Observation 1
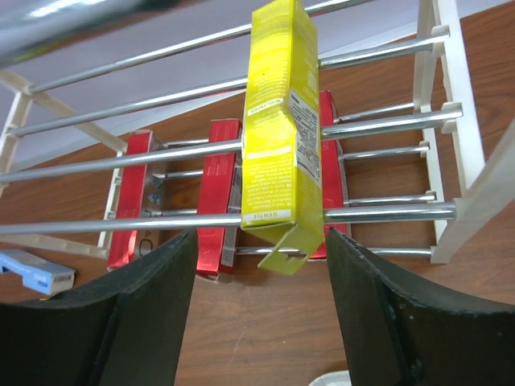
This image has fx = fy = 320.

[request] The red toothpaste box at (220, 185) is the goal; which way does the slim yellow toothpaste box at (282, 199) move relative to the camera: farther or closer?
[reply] Farther
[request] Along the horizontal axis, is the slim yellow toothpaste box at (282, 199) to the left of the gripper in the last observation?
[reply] No
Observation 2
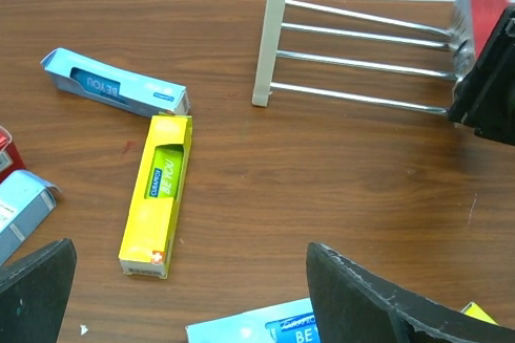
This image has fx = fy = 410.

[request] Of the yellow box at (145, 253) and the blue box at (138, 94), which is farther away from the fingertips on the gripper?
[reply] The blue box
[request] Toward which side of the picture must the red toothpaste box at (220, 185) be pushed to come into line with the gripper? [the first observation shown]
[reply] Right
